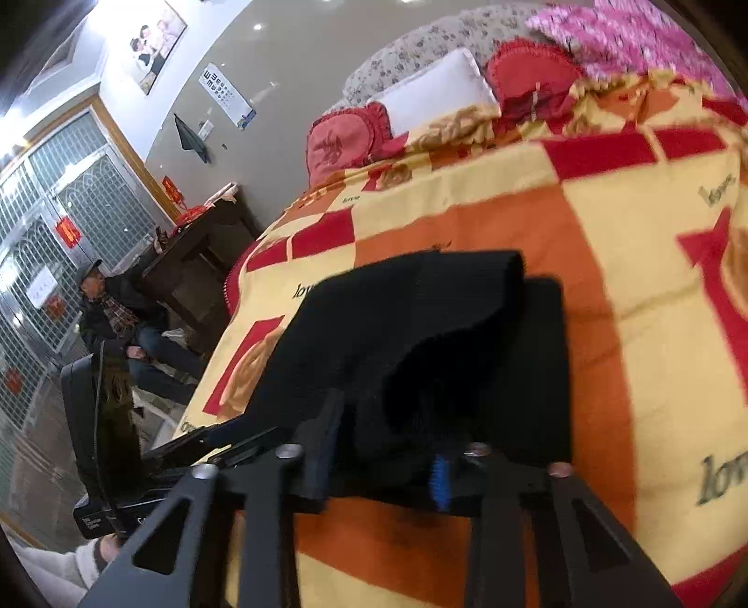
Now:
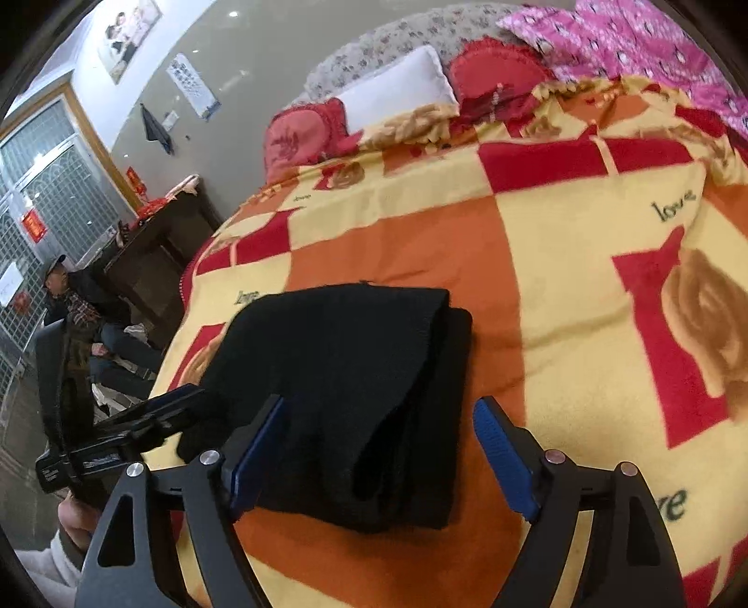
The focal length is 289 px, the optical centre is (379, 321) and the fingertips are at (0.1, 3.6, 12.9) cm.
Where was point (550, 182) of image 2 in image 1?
[610, 170]
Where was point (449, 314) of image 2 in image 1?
[533, 282]
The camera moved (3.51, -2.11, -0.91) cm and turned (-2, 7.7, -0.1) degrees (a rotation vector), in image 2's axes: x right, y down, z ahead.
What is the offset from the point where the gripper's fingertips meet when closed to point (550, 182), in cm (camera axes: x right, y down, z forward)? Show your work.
Match in image 1: (610, 170)
Lens distortion: too large to triangulate
Depth ≈ 21.2 cm
Right of the camera ≈ 16.0 cm
Down from the camera ≈ -13.0 cm
Offset = (right, down, depth) - fingertips = (16.0, -13.0, 21.2) - (0.1, 3.6, 12.9) = (15.9, -16.6, 8.3) cm
If I closed now, would that point be between the fingertips? no
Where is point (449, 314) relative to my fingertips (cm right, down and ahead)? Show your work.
Match in image 1: (533, 282)
Lens distortion: too large to triangulate
Depth ≈ 15.3 cm
Right of the camera = (x - centre x) * depth / focal length = (449 - 379) * 15.3 / 289 = 3.7 cm
Down from the camera = (y - centre y) * depth / focal length = (314 - 321) * 15.3 / 289 = -0.4 cm
Offset = (right, down, depth) - fingertips = (3.7, -0.4, 15.3) - (0.1, 3.6, 12.9) = (3.6, -4.0, 2.4) cm
If I closed now, would that point be between the fingertips? no
